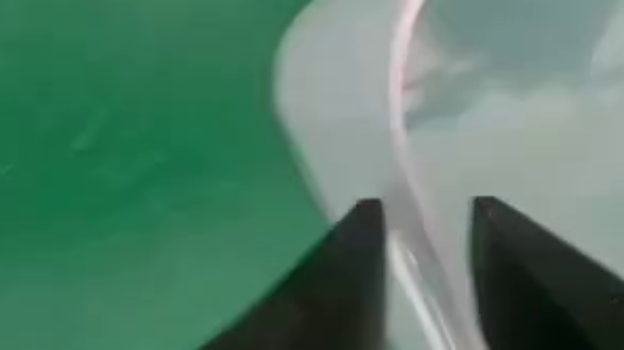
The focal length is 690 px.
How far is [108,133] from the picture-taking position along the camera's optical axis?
0.493 ft

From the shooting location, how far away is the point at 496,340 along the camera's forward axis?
0.301ft

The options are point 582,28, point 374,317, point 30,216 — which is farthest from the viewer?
point 582,28

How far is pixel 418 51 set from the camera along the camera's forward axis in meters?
0.162

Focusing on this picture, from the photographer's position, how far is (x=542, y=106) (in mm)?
176

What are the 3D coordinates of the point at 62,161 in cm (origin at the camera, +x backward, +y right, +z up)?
(-14.8, -5.2, 0.3)

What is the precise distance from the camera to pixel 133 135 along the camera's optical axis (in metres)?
0.152

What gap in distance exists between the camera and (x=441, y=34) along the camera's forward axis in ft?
0.535

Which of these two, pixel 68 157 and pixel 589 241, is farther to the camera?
pixel 589 241

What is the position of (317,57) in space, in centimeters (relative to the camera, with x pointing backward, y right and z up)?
(-15.4, 0.1, 2.7)

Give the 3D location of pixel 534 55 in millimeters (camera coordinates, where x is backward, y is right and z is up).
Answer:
(-172, 58, 31)

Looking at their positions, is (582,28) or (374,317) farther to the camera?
(582,28)

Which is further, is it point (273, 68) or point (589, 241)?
point (589, 241)

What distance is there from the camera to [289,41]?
159mm

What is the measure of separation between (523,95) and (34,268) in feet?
0.403

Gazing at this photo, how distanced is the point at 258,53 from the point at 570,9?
84 millimetres

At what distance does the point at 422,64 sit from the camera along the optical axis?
0.534 ft

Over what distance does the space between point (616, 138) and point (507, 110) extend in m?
0.040

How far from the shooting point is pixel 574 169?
18.4 centimetres

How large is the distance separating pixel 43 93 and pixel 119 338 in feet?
0.185

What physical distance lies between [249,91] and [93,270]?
5.2 cm

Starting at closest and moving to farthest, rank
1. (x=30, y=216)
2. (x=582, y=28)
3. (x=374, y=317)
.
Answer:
(x=374, y=317) < (x=30, y=216) < (x=582, y=28)

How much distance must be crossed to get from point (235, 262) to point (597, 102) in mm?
107
